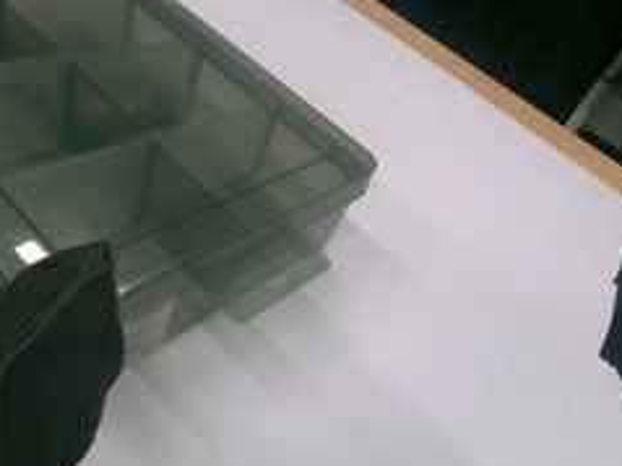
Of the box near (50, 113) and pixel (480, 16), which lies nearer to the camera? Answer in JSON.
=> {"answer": "box near (50, 113)"}
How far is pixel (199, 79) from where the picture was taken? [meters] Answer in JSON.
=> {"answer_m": 0.257}
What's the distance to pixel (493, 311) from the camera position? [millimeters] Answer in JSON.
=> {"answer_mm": 250}
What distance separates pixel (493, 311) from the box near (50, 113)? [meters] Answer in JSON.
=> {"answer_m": 0.198}
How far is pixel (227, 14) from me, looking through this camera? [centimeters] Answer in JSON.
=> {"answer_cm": 36.9}
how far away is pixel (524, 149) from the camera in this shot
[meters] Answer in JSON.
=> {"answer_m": 0.373}
